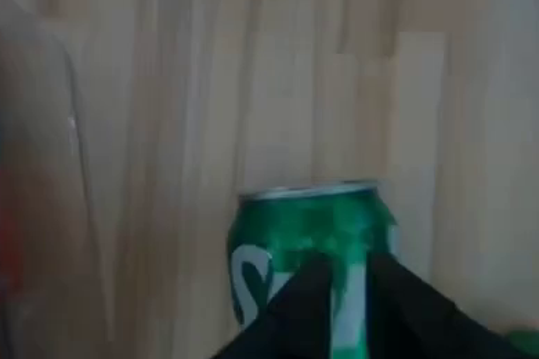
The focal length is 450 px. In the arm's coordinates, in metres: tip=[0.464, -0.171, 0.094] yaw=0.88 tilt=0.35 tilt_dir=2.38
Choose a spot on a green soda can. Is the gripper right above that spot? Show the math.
Green soda can: pixel (331, 220)
Spot straight below the gripper: (312, 232)
Gap right in the picture ≈ 0.002 m
Gap up in the picture ≈ 0.009 m
Picture right, in the arm's axes = (cos(yaw), sin(yaw)) = (cos(0.88), sin(0.88)) = (0.637, 0.771)
Picture up, in the arm's axes = (-sin(yaw), cos(yaw)) = (-0.771, 0.637)
Move = gap right × picture right + gap up × picture up = 0.002 × (0.637, 0.771) + 0.009 × (-0.771, 0.637) = (-0.006, 0.007) m
Target = tip + move = (0.464, -0.171) + (-0.006, 0.007) = (0.458, -0.164) m
Length of the move = √((-0.006)² + 0.007²) = 0.009 m
Lined up (within 0.02 m)? 0.009 < 0.02, so yes
